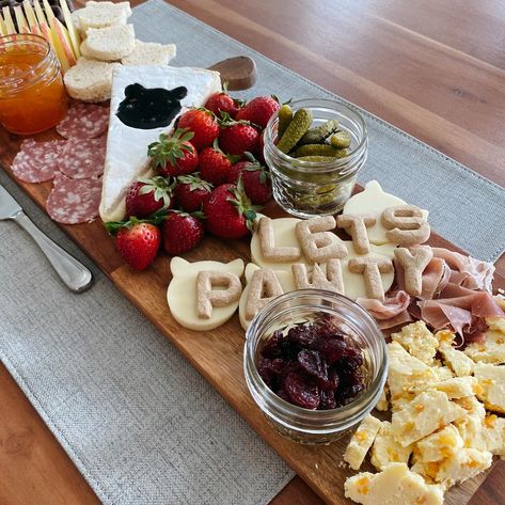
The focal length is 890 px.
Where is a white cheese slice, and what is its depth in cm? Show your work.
Position in the image: (138, 138)
Edges: (100, 216), (177, 68)
Span in the image = √((177 − 100)² + (216 − 68)²) = 167 px
True span ≈ 10.9 cm
Distance = focal length × true span / span in the image = 890 × 10.9 / 167 = 58.1 cm
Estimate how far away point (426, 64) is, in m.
0.690
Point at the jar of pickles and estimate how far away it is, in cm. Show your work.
Position in the image: (317, 171)
Edges: (292, 214), (345, 105)
Span in the image = √((345 − 292)² + (214 − 105)²) = 121 px
True span ≈ 7.3 cm
Distance = focal length × true span / span in the image = 890 × 7.3 / 121 = 53.7 cm
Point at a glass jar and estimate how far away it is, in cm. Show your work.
Position in the image: (308, 313)
Edges: (313, 289), (318, 443)
Span in the image = √((318 − 313)² + (443 − 289)²) = 154 px
True span ≈ 7.8 cm
Distance = focal length × true span / span in the image = 890 × 7.8 / 154 = 45.1 cm
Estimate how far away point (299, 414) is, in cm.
42.4
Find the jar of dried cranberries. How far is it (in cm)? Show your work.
Position in the image: (314, 364)
Edges: (303, 289), (326, 443)
Span in the image = √((326 − 303)² + (443 − 289)²) = 156 px
True span ≈ 7.8 cm
Distance = focal length × true span / span in the image = 890 × 7.8 / 156 = 44.5 cm
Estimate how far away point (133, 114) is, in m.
0.596
